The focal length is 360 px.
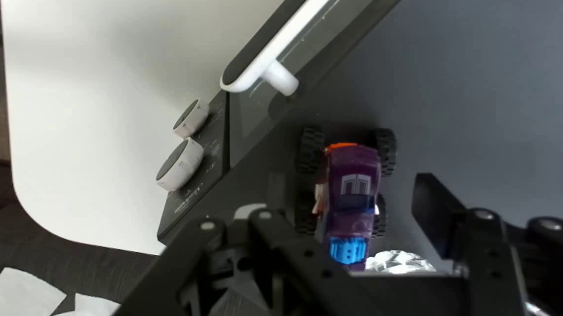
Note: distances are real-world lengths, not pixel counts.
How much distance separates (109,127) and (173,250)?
0.37m

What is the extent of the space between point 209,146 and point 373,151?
14.3 cm

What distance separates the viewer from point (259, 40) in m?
0.19

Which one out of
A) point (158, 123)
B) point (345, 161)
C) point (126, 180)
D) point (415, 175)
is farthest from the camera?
point (126, 180)

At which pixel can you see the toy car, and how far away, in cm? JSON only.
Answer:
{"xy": [352, 185], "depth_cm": 17.9}

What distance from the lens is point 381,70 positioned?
7.71 inches

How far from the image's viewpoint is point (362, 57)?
193 mm

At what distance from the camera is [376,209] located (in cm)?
20.1

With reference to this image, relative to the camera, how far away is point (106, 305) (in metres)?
0.96

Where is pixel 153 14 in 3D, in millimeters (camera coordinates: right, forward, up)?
(-133, 375, 150)

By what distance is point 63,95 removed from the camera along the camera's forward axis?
40.9 cm

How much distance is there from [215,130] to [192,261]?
8.24 inches

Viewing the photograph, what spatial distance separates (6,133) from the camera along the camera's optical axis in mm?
1294

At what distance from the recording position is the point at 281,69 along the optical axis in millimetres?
201

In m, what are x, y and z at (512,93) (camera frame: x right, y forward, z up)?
(0.132, 0.204, 0.037)

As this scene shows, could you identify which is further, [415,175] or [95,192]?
[95,192]

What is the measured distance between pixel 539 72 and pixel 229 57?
0.950 feet
